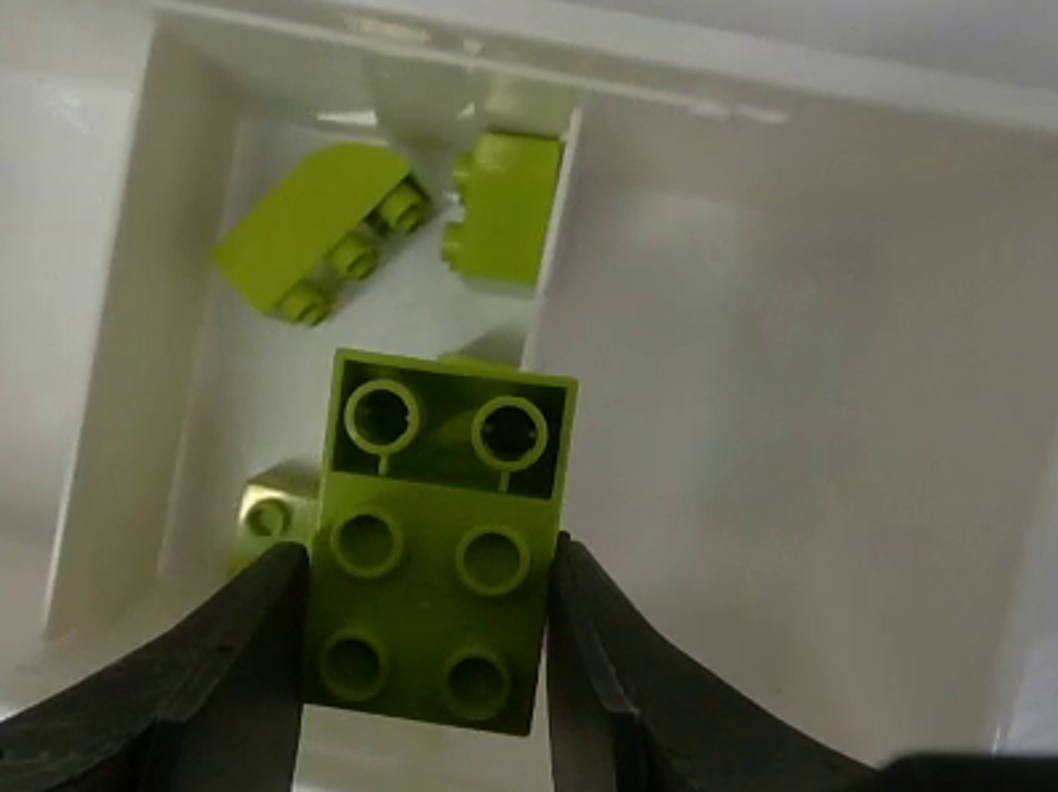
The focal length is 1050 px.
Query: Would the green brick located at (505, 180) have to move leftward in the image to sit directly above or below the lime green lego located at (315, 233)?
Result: Yes
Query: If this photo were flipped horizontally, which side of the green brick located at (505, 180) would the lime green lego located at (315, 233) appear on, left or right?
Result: Right
